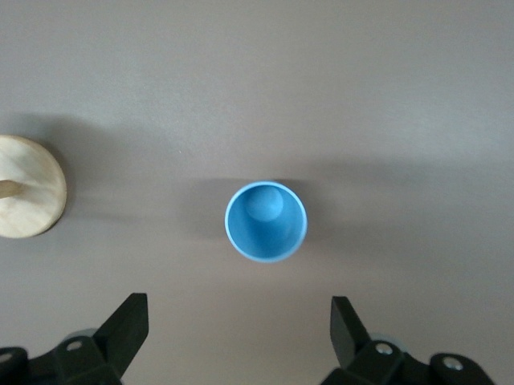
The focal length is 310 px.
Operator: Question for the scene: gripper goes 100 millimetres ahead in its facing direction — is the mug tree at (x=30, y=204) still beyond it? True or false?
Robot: true
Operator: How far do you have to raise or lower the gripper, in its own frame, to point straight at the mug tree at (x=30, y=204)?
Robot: Move 3.2 centimetres up.
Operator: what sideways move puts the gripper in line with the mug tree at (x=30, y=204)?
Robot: 27.6 centimetres to the left or so.
